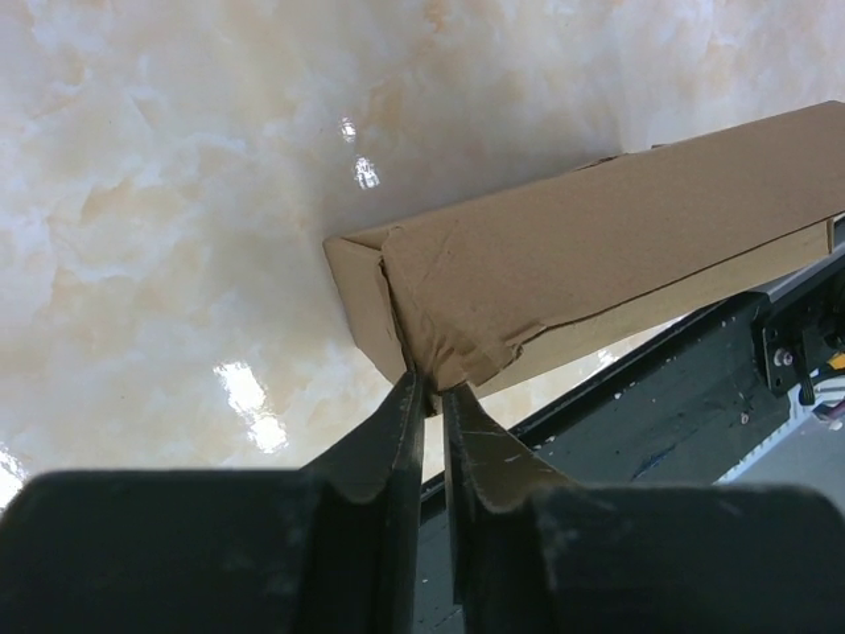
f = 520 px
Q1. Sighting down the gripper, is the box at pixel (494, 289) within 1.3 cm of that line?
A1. No.

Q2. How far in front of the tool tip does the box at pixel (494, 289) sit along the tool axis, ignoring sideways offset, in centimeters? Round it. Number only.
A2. 2

